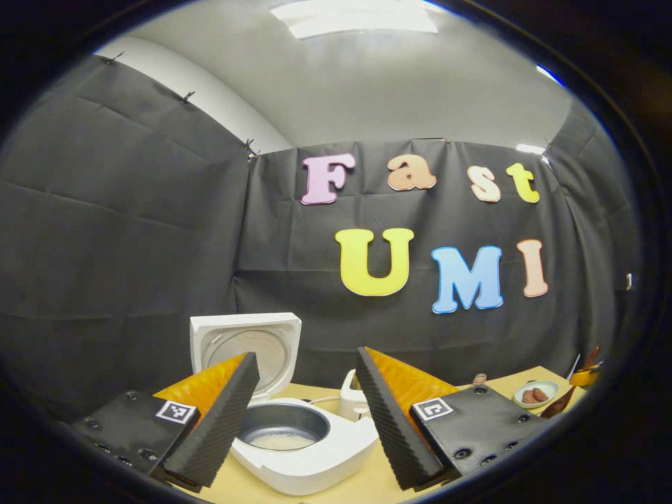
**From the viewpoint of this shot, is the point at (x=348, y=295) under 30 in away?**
No.

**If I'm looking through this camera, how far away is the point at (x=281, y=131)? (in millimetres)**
2597

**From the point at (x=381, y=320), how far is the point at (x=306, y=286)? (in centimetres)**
37.1

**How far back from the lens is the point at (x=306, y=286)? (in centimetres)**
97.1

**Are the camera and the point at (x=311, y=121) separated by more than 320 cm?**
No.

